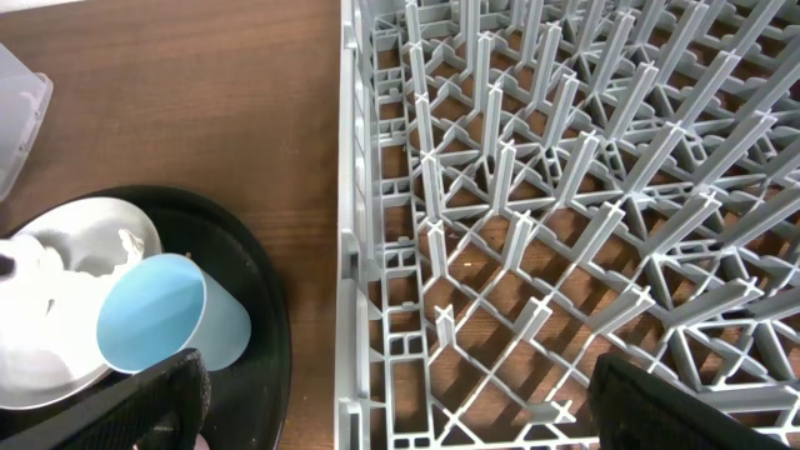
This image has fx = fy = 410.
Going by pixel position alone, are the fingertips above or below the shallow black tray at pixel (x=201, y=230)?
Below.
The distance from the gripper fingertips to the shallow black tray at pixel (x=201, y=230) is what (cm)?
34.2 centimetres.
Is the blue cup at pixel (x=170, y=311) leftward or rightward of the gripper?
Left.
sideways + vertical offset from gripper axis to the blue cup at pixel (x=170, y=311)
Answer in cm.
Left: 17.3 centimetres, down: 11.7 centimetres.
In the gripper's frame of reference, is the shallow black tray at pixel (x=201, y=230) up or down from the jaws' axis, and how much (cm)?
Down: 9.3 centimetres.
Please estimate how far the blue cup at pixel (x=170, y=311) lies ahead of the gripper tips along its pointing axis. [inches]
7.0 inches.
